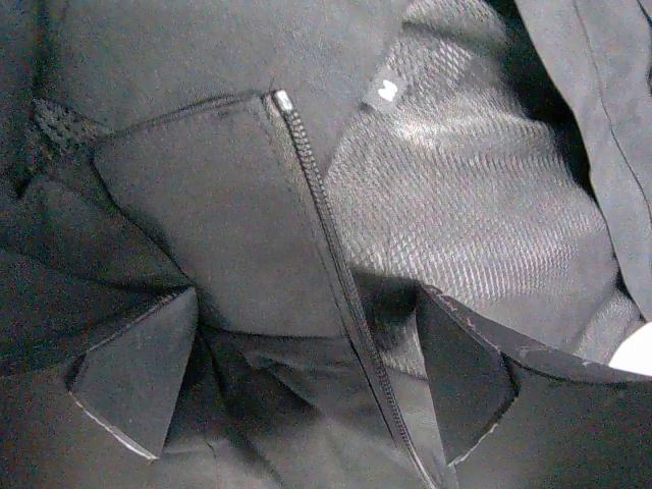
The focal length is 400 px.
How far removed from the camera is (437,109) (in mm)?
145

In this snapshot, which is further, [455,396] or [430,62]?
[430,62]

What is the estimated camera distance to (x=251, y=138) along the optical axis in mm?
107

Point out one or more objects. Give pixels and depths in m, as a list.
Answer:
- small white label (384, 92): 0.133 m
- zipper track (318, 209): 0.112 m

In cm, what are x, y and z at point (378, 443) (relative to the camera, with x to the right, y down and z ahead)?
(2.3, 7.5, 15.2)

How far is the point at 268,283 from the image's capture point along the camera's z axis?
0.418 ft

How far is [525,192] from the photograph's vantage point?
0.540 ft

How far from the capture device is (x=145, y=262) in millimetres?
126

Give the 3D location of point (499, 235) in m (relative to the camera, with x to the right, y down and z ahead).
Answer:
(0.072, -0.005, 0.158)

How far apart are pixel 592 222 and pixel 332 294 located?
5.49 inches

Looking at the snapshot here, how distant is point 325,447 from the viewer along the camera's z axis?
0.510 ft

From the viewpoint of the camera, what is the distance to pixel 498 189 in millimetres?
158

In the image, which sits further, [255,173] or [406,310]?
[406,310]

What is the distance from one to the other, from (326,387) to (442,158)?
9.3cm

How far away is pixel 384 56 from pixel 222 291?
92mm

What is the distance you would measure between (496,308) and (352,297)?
0.073 metres

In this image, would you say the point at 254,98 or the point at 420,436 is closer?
the point at 254,98

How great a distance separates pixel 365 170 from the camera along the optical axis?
135 mm
